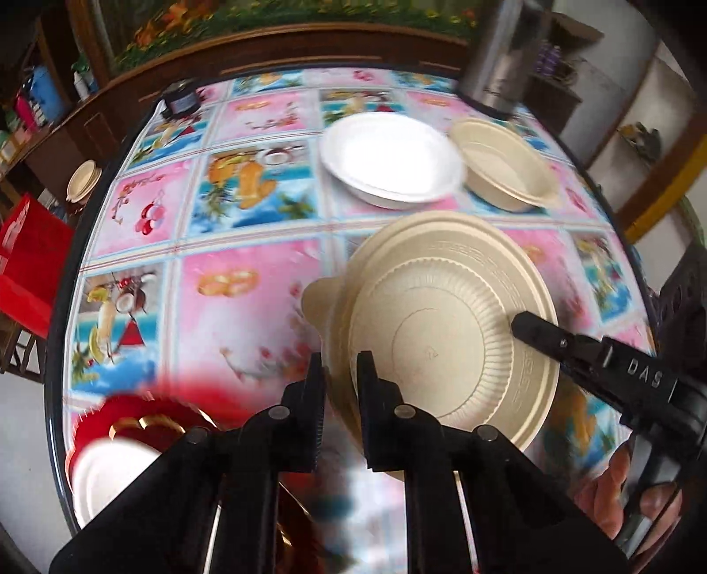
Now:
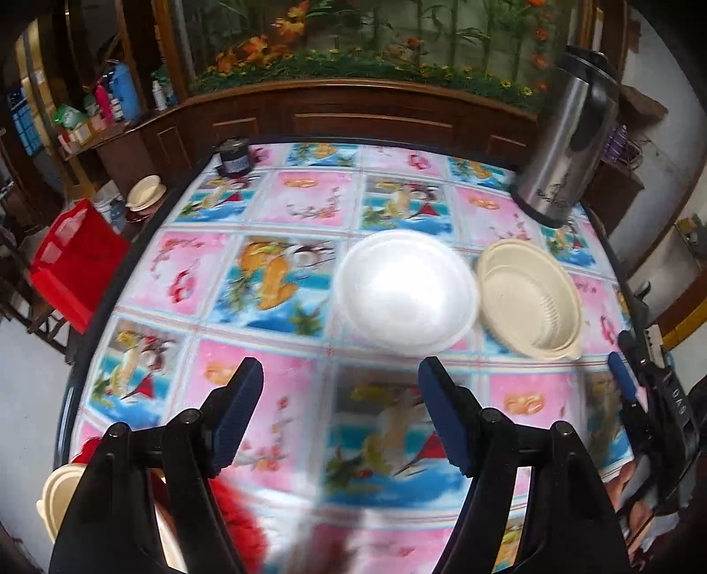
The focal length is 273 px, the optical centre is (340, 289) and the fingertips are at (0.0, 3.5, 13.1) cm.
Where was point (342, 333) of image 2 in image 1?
[337, 209]
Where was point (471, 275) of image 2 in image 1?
[448, 140]
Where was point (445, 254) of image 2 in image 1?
[420, 126]
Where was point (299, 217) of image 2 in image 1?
[260, 129]
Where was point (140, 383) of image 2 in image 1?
[123, 334]
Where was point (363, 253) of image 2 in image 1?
[340, 131]
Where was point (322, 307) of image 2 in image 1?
[309, 193]
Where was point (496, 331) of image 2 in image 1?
[480, 191]
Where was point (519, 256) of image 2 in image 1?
[483, 133]
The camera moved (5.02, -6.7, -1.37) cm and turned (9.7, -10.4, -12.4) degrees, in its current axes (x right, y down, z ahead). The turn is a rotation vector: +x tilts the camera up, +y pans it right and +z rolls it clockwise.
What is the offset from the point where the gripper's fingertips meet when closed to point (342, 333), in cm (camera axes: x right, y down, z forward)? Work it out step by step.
In image 1: (337, 209)
Lens distortion: small
With the camera's turn undone = (337, 209) rotated by (-9.7, 10.4, 12.4) degrees = (398, 262)
Disparity in y = 262 - 333 = -71 px
Pixels from centre = 262 - 289 = -27 px
Depth = (focal length * move down - pixels from centre * move ahead) / disparity = (273 * (-6.7) - (-27) * (-1.37)) / (-71) = (-1829.1 - 36.99) / (-71) = -1866.09 / (-71) = 26.3 cm
Right of the camera = (x - centre x) * depth / focal length = (342 - 340) * 26.3 / 273 = 0.2 cm
Down from the camera = (y - centre y) * depth / focal length = (333 - 289) * 26.3 / 273 = 4.2 cm
Offset = (right, down, depth) - fingertips = (0.2, 4.2, 26.3) - (0.0, 3.5, 13.1) = (0.2, 0.7, 13.2) cm
Between the fingers? no
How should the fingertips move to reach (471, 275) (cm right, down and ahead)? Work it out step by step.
In image 1: (448, 140)
Lens distortion: too large to triangulate
Depth ~ 23.5 cm
Right of the camera ~ 12.3 cm
Down from the camera ~ -1.3 cm
Offset = (right, down, depth) - fingertips = (12.3, -1.3, 23.5) - (0.0, 3.5, 13.1) = (12.3, -4.8, 10.4) cm
Between the fingers? no
